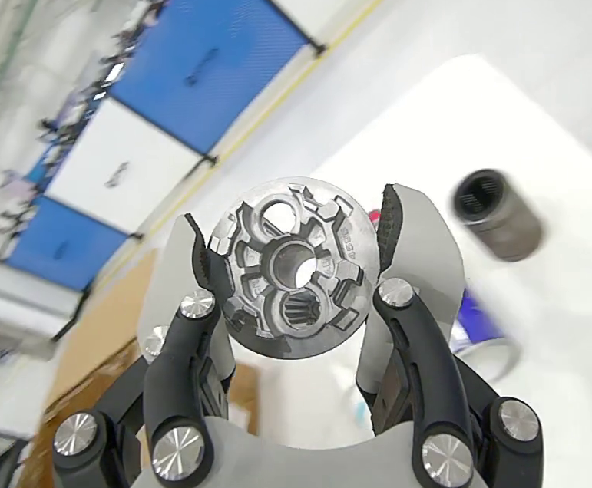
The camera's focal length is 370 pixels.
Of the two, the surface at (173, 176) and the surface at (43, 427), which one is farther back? surface at (173, 176)
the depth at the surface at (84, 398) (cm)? 52.3
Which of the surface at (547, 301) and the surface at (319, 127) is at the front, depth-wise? surface at (547, 301)
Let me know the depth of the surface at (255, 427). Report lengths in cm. 46.0
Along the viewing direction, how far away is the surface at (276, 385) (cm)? 46.9
